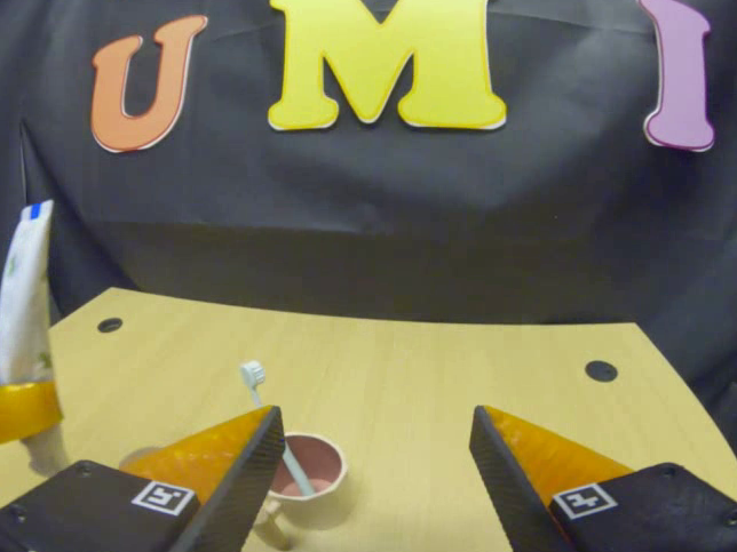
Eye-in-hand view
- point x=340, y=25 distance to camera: 42.3 cm
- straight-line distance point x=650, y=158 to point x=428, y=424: 53.0 cm
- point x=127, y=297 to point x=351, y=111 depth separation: 19.4 cm
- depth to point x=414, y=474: 33.0 cm
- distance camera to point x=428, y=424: 40.0 cm
